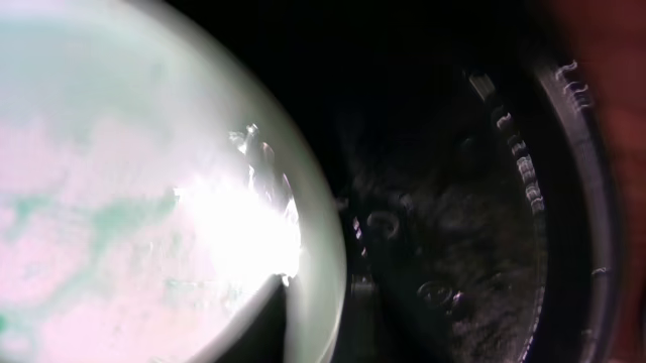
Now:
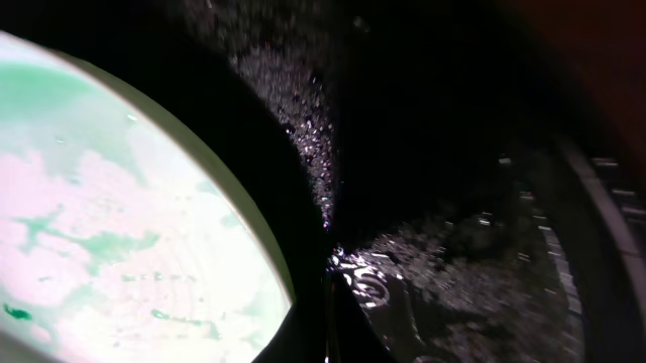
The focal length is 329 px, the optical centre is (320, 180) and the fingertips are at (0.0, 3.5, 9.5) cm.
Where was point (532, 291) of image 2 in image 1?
[509, 202]
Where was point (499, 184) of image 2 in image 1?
[480, 113]
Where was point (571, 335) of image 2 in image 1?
[538, 236]
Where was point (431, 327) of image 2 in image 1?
[433, 250]
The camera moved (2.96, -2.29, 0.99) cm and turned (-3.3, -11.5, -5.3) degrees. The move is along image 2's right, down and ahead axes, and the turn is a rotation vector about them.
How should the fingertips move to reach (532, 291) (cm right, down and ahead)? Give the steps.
Same point in image 1: (509, 202)
Lens distortion: small
Corrected for the turn = (509, 202) rotated by (3.3, 11.5, 5.3) degrees = (606, 208)
Parallax in y = 208 − 291 = -83 px
Pixels from centre = 208 − 180 = 28 px
Depth = (focal length × move down − pixels from centre × move ahead) / parallax = (329 × (-2.29) − 28 × 0.99) / (-83) = (-753.41 − 27.72) / (-83) = -781.13 / (-83) = 9.4 cm
Right of the camera = (x − centre x) × depth / focal length = (532 − 320) × 9.4 / 329 = 6.1 cm
Down from the camera = (y − centre y) × depth / focal length = (291 − 180) × 9.4 / 329 = 3.2 cm
From the fingertips = (right, down, depth) − fingertips = (6.1, 3.2, 9.4) − (0.0, 3.5, 9.5) = (6.1, -0.3, -0.1) cm
Would the fingertips close on that exact spot? no
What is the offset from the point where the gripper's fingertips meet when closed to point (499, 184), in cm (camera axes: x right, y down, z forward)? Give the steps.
Same point in image 1: (480, 113)
Lens distortion: small
Corrected for the turn = (480, 113) rotated by (3.3, 11.5, 5.3) degrees = (583, 103)
Parallax in x = 583 − 499 = 84 px
Pixels from centre = 583 − 320 = 263 px
Depth = (focal length × move right − pixels from centre × move ahead) / parallax = (329 × 2.96 − 263 × 0.99) / 84 = (973.84 − 260.37) / 84 = 713.47 / 84 = 8.5 cm
Right of the camera = (x − centre x) × depth / focal length = (499 − 320) × 8.5 / 329 = 4.6 cm
Down from the camera = (y − centre y) × depth / focal length = (184 − 180) × 8.5 / 329 = 0.1 cm
From the fingertips = (right, down, depth) − fingertips = (4.6, 0.1, 8.5) − (0.0, 3.5, 9.5) = (4.6, -3.4, -1.0) cm
Would the fingertips close on that exact spot? no
